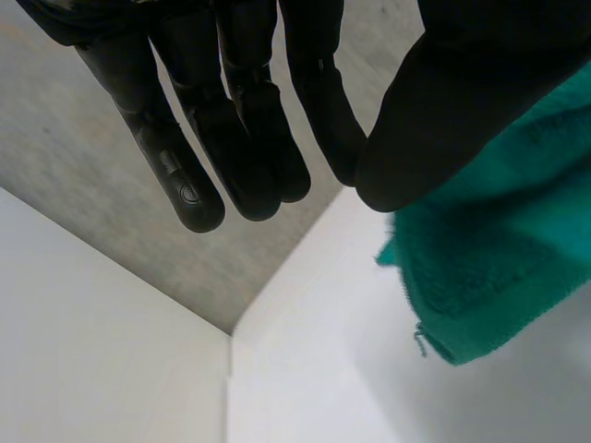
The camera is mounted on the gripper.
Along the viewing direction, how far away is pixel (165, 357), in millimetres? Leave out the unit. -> 512
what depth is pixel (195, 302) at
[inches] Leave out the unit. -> 27.7
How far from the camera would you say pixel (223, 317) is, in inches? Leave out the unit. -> 28.2
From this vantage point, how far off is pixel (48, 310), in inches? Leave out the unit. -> 17.4
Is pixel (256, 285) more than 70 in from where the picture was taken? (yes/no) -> no
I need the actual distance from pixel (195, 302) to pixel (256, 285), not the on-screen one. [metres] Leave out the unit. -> 0.122
